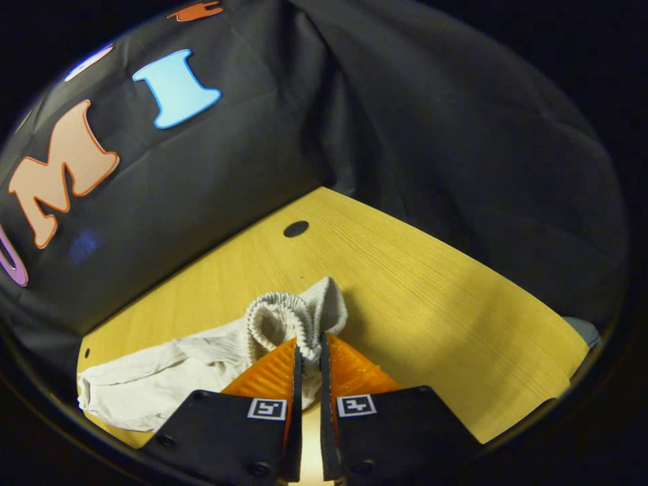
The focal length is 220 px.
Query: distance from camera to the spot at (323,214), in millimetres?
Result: 482 mm
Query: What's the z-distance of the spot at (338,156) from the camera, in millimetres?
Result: 605 mm
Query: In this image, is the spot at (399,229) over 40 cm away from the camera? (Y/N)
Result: N
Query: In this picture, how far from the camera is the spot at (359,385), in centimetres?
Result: 7.6 cm
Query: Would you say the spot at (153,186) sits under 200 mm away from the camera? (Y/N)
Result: N
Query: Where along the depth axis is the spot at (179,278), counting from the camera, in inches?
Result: 17.7 in
